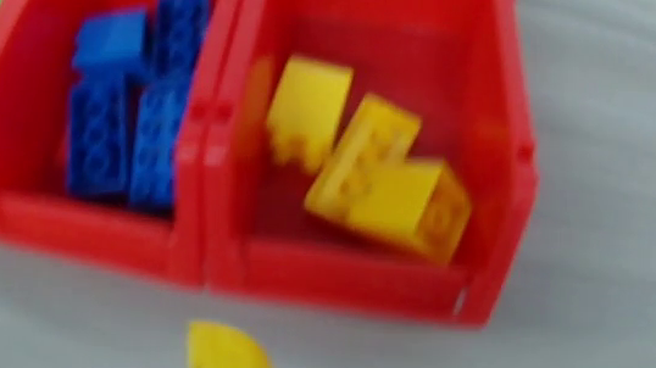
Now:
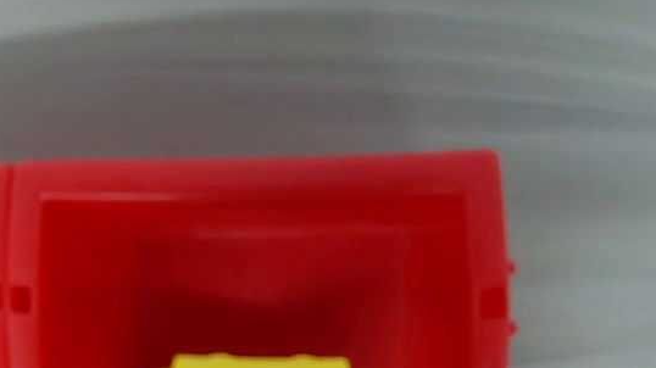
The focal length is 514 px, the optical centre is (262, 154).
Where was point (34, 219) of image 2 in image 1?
out of view
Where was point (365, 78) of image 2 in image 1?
out of view
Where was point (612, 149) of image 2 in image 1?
[589, 32]
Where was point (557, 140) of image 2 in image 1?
[551, 19]
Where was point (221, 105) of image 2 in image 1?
out of view
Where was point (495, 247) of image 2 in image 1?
out of view
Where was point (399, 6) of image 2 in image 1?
out of view
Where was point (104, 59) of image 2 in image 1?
out of view
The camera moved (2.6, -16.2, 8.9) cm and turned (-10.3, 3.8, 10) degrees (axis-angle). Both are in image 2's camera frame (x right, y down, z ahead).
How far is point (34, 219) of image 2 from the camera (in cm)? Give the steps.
Match in image 1: out of view, so can't triangulate
Estimated depth: about 11.4 cm
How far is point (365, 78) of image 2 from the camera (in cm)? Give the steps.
Match in image 1: out of view, so can't triangulate
Estimated depth: about 19.8 cm
